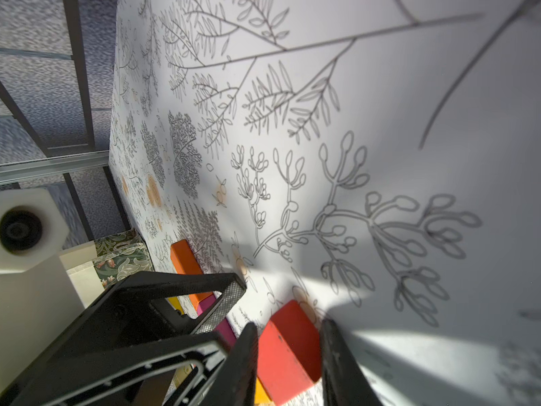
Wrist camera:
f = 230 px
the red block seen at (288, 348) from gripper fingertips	7 mm
